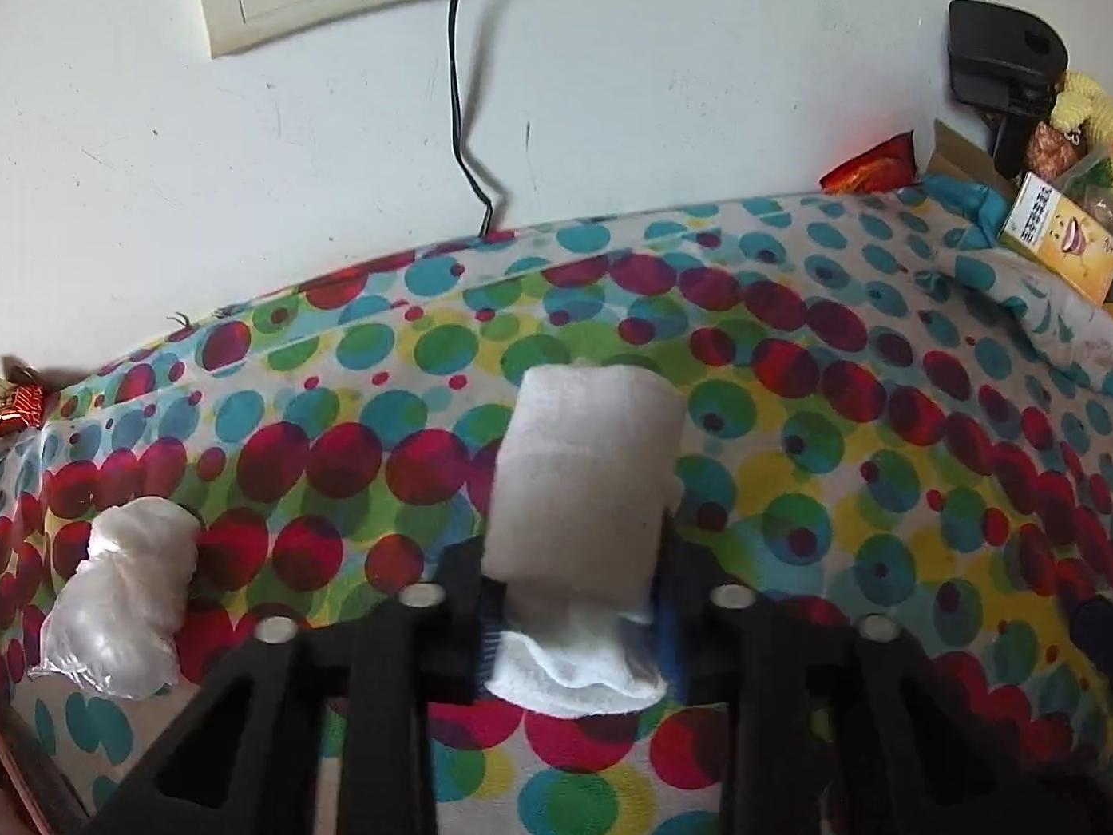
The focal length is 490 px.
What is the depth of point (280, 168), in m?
0.161
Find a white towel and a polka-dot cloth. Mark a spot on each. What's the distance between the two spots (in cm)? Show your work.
White towel: pixel (586, 481), depth ≈ 9.6 cm
Polka-dot cloth: pixel (914, 434), depth ≈ 15.3 cm
Difference across the image ≈ 12.6 cm
Depth difference = 15.3 − 9.6 = 5.7 cm
Distance = √(difference across the image² + depth difference²) = √(12.6² + 5.7²) = 13.8 cm
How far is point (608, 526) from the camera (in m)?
0.092
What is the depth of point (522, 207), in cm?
22.0
